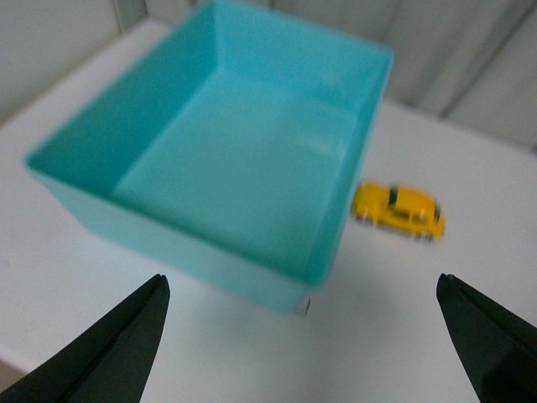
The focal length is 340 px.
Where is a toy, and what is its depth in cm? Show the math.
Position in the image: (398, 210)
Endpoints: (394, 230), (408, 186)
Apparent size = sqrt((408 - 394)^2 + (230 - 186)^2) = 46 px
True size ≈ 5.1 cm
Distance = focal length * true size / apparent size = 340 * 5.1 / 46 = 37.7 cm
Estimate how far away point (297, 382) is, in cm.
28.0
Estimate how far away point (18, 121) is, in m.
0.411
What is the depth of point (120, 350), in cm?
7.4
